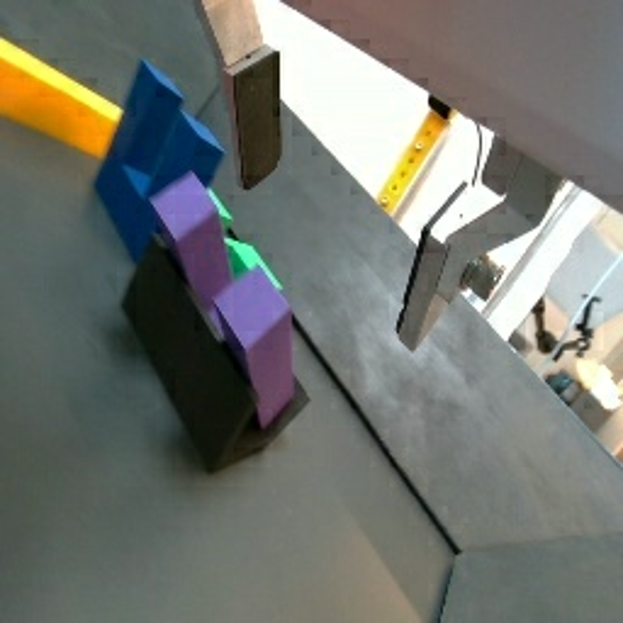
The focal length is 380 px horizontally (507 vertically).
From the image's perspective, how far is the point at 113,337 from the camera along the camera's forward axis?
24.8cm

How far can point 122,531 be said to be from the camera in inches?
6.79

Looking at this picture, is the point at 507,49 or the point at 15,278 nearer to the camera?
the point at 507,49

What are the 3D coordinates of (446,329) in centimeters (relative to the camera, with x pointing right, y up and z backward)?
(18.0, -1.5, -48.0)

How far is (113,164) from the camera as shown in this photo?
344mm

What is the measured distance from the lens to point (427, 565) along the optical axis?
0.329 meters

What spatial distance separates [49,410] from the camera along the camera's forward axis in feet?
0.608

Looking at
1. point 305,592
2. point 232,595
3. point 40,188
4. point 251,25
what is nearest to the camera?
point 251,25

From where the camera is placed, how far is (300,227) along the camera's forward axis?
53.2 centimetres

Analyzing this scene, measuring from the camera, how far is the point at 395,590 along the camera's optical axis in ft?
0.910

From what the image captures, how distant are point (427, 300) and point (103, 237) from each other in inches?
11.35

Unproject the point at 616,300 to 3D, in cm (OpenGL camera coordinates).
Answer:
(181.2, 5.9, -218.6)

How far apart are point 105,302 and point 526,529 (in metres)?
0.424

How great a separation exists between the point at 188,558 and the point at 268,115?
0.521 feet

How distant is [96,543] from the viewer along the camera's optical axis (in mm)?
161

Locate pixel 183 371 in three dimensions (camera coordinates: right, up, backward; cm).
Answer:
(-7.7, -2.7, -24.2)

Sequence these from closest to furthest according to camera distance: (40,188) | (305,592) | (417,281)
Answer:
(417,281) < (305,592) < (40,188)

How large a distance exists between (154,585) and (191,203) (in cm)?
15.5

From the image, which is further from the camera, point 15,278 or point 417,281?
point 15,278

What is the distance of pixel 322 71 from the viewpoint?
26.08 inches

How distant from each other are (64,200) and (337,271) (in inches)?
12.26

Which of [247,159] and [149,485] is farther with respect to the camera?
[149,485]

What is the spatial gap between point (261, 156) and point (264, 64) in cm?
2.6
